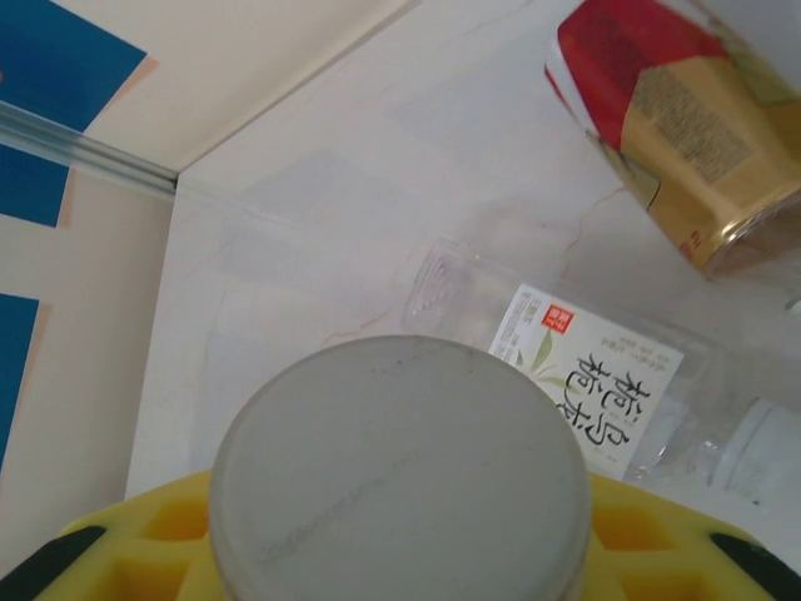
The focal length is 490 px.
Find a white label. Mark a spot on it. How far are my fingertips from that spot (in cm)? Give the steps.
Where the fingertips would meet: pixel (405, 476), depth: about 9.4 cm
White label: pixel (605, 374), depth: about 20.6 cm
Ahead = object depth - fingertip depth = 20.6 - 9.4 = 11.2 cm
Right of the fingertips: about 8.6 cm
Down from the fingertips: about -0.2 cm
Total distance = sqrt(ahead^2 + right^2 + down^2) = sqrt(11.2^2 + 8.6^2 + (-0.2)^2) = 14.1 cm
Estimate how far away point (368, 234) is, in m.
0.413
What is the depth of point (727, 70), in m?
0.186
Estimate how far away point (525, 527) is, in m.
0.055
